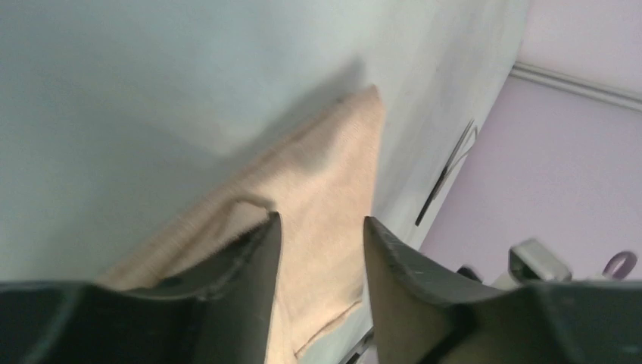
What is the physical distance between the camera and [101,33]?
0.226 feet

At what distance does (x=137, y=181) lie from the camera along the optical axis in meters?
0.092

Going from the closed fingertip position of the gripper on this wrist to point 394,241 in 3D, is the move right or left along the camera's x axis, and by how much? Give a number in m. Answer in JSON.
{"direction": "right", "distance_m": 0.025}

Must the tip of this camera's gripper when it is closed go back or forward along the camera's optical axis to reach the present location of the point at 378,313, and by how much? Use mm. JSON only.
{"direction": "back", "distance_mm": 43}

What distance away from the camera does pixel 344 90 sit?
164 mm

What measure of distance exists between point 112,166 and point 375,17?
0.434 ft

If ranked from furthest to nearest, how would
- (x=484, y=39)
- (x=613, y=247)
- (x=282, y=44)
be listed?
(x=613, y=247), (x=484, y=39), (x=282, y=44)

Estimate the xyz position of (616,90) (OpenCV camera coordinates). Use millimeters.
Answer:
(627, -198, 688)

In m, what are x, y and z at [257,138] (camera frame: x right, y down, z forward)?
(-0.025, -0.018, 0.126)

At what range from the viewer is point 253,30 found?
10.1 cm

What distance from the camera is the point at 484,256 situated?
0.809 meters

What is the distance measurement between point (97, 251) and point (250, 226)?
50 millimetres

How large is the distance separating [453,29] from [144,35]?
0.844 ft

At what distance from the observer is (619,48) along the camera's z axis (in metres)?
0.555

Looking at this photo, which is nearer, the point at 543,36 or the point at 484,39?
the point at 484,39

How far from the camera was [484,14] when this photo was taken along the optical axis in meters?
0.324

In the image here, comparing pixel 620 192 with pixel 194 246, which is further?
pixel 620 192

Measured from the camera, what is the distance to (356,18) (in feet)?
0.475

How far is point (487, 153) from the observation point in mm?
820

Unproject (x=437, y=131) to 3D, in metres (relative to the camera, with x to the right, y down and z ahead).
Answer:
(0.138, -0.063, 0.392)

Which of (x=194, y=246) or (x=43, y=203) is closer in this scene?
(x=43, y=203)

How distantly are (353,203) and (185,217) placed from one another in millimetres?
114

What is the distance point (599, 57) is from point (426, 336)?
0.786 metres

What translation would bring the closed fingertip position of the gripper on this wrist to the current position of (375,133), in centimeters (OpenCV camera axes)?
(3.1, -4.5, 3.3)

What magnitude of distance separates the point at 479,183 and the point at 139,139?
86.4cm

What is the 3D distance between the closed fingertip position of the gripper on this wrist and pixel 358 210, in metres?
0.070

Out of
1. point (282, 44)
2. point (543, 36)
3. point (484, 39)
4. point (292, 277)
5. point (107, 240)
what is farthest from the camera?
point (543, 36)
